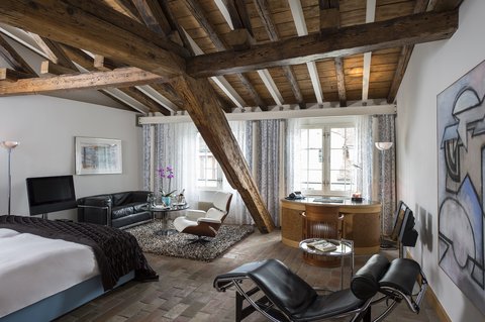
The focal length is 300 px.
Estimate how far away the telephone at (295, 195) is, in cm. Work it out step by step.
Edge pixels: (286, 197), (304, 196)
Physical size parallel to the image plane ≈ 30.2 cm
Apparent size = √((304 - 286)² + (197 - 196)²) = 18 px
Depth = focal length · physical size / apparent size = 300 · 30.2 / 18 = 503.3 cm
